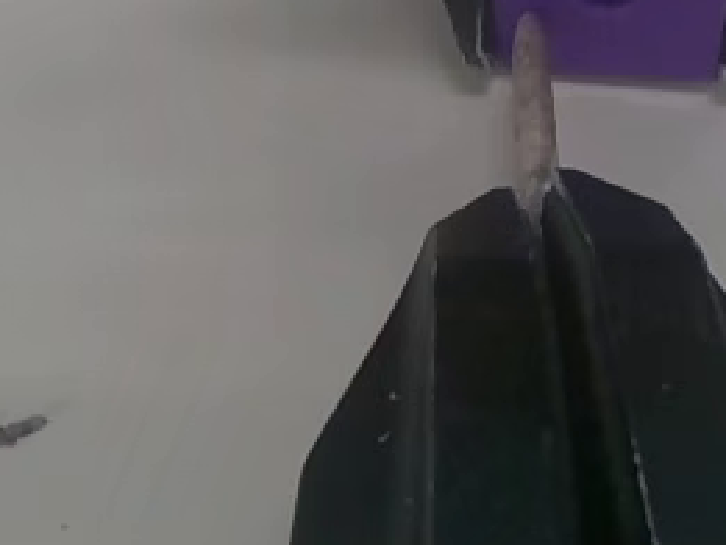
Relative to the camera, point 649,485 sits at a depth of 6.2 cm.
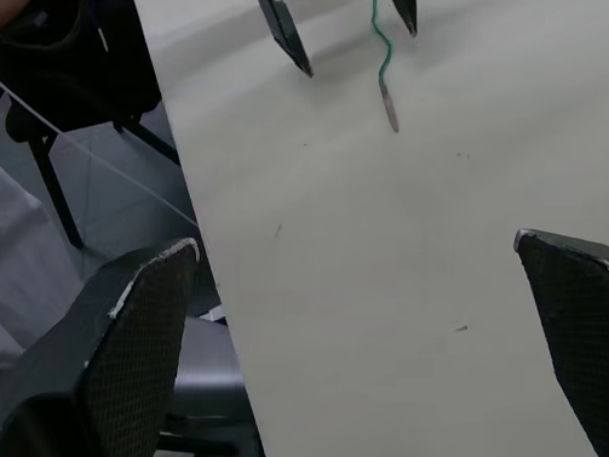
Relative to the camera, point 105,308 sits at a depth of 6.6 cm.
